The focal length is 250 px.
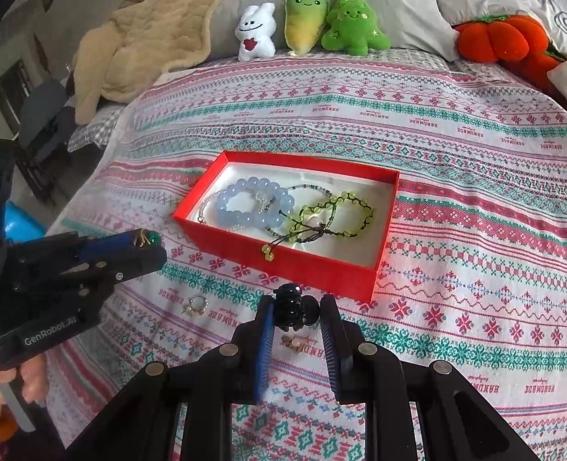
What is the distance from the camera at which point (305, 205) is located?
0.199m

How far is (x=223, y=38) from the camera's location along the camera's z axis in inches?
23.38

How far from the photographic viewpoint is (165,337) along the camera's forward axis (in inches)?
7.98

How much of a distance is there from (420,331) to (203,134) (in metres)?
0.382

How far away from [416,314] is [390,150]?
0.646ft

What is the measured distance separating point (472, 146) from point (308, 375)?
33.4cm

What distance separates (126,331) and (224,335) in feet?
0.384

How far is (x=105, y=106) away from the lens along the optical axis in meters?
0.819

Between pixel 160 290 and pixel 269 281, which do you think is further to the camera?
pixel 160 290

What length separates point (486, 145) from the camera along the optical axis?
0.239 meters

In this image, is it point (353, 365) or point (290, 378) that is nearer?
point (353, 365)

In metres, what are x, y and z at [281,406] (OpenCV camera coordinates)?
(-0.003, 0.128, 0.148)

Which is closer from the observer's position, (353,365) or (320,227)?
(353,365)

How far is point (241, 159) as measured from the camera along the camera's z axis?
25.3 cm

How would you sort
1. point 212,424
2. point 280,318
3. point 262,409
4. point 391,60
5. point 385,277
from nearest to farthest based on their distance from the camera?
point 212,424 < point 280,318 < point 262,409 < point 385,277 < point 391,60

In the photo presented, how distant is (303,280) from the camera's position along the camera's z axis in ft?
0.654

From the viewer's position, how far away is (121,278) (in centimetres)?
12.7

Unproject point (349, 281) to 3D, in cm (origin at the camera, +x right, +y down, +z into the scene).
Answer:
(4.5, 3.5, 16.4)

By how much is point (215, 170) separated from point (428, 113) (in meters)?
0.301

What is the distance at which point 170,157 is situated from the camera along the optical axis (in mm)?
365

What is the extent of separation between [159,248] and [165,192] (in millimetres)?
180

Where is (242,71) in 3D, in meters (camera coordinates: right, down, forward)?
(-0.090, -0.333, 0.438)

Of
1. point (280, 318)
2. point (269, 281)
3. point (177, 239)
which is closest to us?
point (280, 318)
